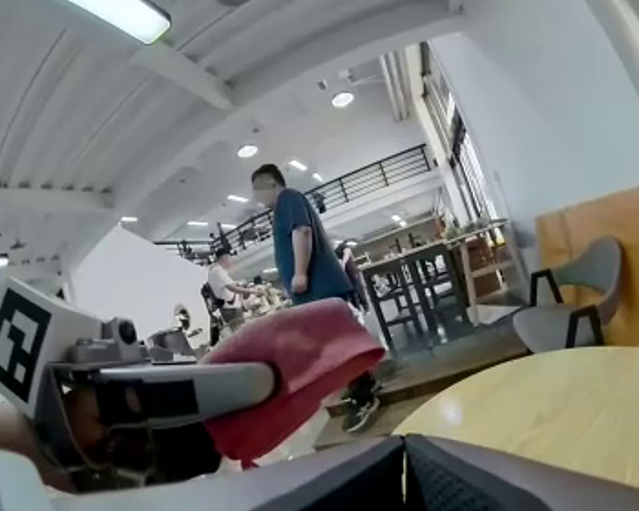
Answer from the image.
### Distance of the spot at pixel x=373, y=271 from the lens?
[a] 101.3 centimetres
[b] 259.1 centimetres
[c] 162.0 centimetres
[b] 259.1 centimetres

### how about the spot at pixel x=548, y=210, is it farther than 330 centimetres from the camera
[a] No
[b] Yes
[a] No

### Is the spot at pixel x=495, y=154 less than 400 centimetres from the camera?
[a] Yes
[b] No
[a] Yes

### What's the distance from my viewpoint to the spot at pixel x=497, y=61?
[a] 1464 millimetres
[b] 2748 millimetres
[a] 1464 millimetres

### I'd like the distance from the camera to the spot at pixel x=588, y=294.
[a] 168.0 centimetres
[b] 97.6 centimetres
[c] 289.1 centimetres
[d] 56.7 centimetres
[b] 97.6 centimetres

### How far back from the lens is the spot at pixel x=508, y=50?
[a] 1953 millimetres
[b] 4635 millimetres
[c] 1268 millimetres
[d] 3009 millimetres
[c] 1268 millimetres

